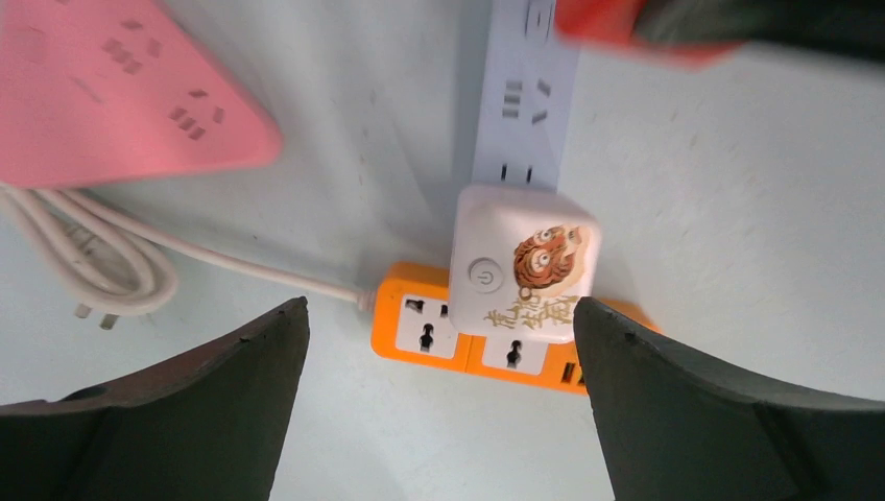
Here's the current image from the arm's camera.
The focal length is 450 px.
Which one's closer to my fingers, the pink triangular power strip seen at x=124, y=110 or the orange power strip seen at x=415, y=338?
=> orange power strip
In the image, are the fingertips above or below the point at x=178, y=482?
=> above
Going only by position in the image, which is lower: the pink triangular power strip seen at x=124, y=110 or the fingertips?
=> the fingertips
